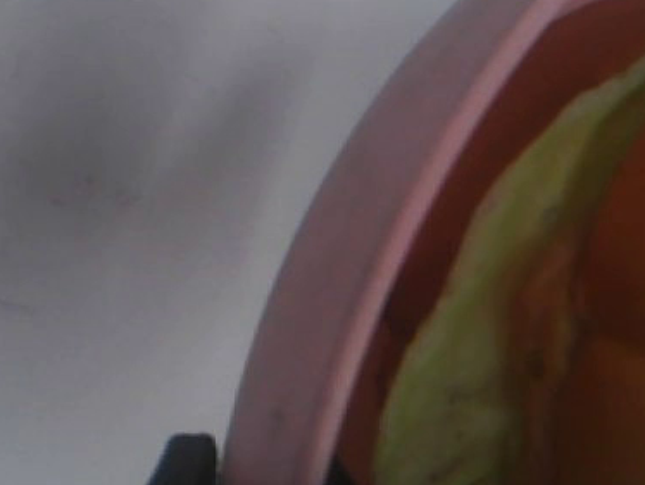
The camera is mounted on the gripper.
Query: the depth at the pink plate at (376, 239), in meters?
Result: 0.089 meters.
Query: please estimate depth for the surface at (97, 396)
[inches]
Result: 9.6 inches.
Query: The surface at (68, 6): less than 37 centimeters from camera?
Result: Yes.
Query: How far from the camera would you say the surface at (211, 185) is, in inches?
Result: 10.2 inches.
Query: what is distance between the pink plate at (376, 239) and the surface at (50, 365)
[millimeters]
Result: 170 millimeters.
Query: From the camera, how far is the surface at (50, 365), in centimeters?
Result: 23.4 centimeters.
